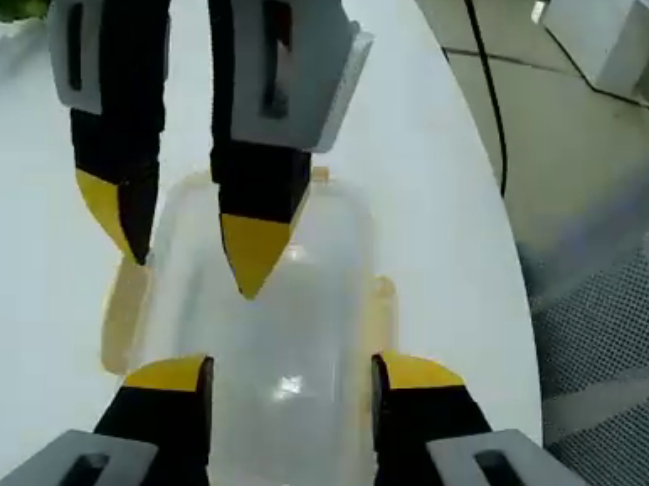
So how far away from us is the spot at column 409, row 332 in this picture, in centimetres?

Approximately 22.4 centimetres.

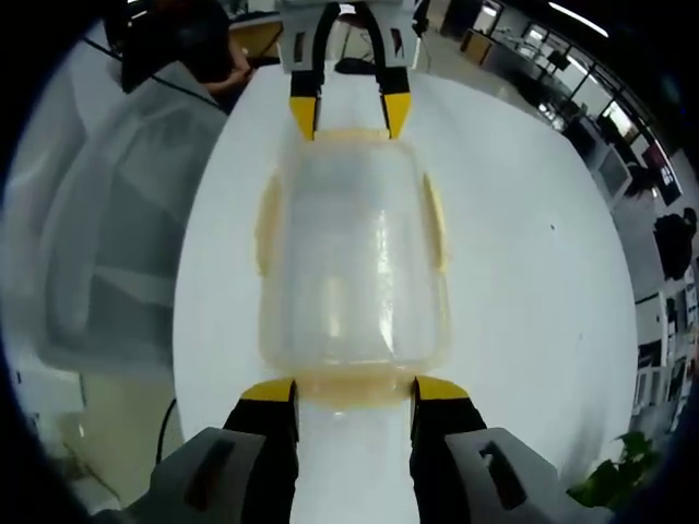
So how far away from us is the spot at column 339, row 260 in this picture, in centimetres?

Approximately 21.5 centimetres.

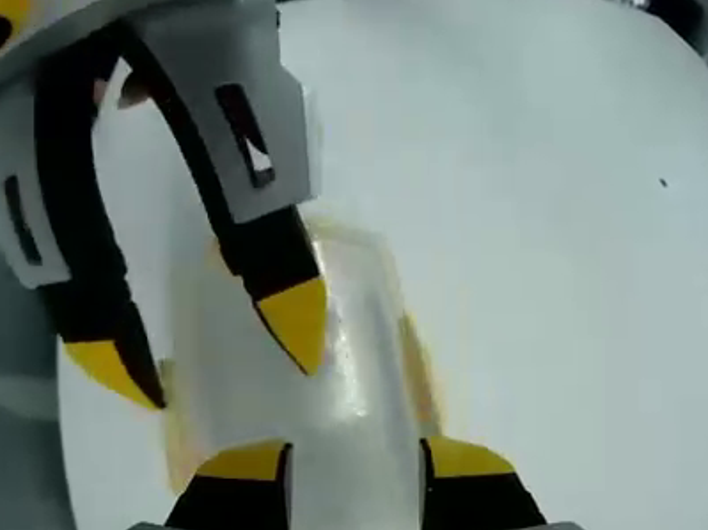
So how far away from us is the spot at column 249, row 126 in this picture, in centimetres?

Approximately 8.1 centimetres.

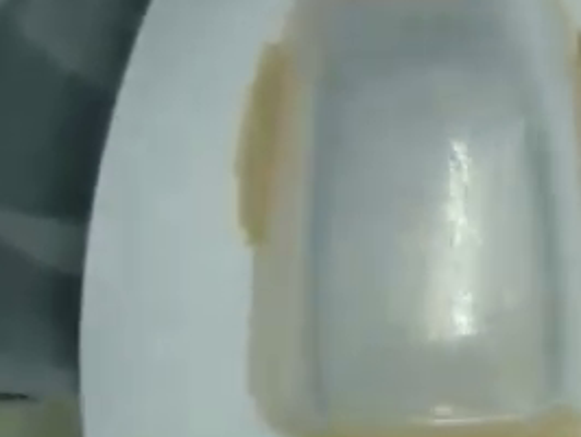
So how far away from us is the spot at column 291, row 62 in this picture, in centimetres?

Approximately 24.7 centimetres.

